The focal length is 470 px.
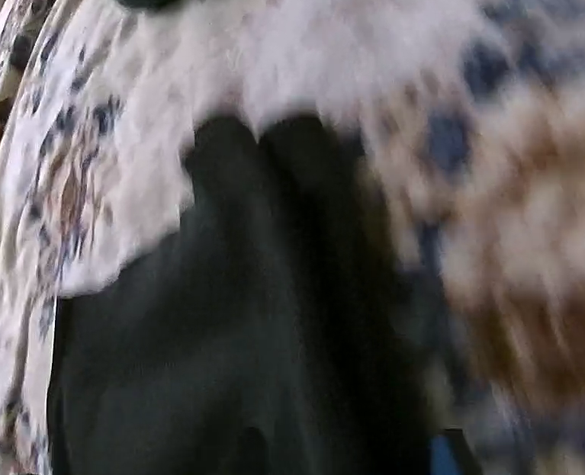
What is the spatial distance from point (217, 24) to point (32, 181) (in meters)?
0.299

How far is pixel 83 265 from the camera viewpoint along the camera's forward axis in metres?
0.343

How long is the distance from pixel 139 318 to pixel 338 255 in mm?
133

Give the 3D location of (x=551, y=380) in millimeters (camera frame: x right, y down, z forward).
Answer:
(80, 42, 125)

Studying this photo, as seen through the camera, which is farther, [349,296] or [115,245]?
[115,245]

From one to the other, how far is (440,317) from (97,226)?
263 mm

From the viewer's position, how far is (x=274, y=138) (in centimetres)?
19.8

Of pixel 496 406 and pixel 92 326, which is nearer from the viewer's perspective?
pixel 496 406

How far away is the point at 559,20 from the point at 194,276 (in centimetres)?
18.6

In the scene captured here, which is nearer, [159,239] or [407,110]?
[407,110]

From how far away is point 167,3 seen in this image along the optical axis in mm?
301

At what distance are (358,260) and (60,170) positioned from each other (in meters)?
0.334

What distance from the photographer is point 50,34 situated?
47.0 centimetres

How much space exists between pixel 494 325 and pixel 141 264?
196mm

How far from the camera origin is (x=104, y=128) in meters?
0.340

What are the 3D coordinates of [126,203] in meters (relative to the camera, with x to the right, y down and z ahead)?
(-0.110, -0.025, 0.301)

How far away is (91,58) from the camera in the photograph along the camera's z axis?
0.373 m

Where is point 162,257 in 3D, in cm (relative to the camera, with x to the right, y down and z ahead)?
(-6.9, 0.9, 24.4)

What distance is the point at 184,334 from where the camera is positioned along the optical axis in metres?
0.222

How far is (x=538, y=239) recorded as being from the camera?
133mm

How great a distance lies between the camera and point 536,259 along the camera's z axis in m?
0.133
